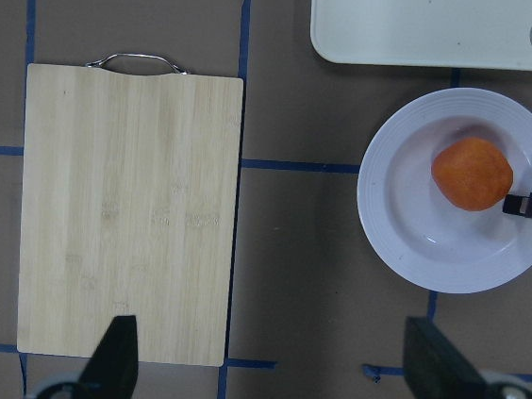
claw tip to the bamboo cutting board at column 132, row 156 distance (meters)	0.369
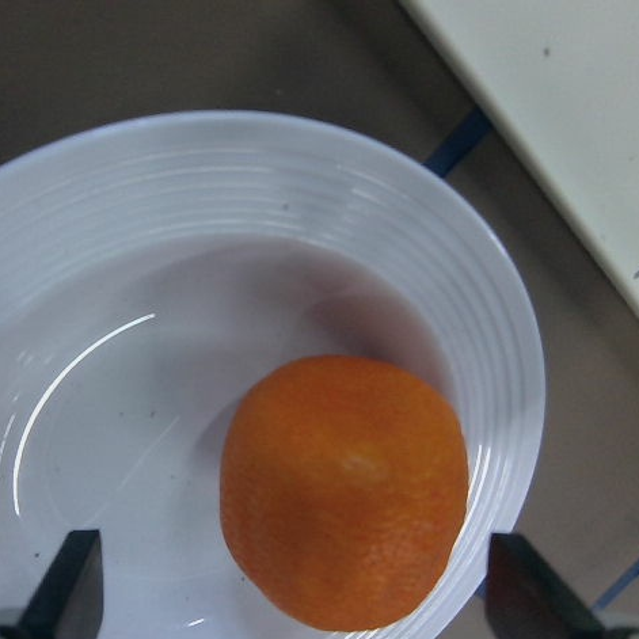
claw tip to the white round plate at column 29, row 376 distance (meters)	0.083
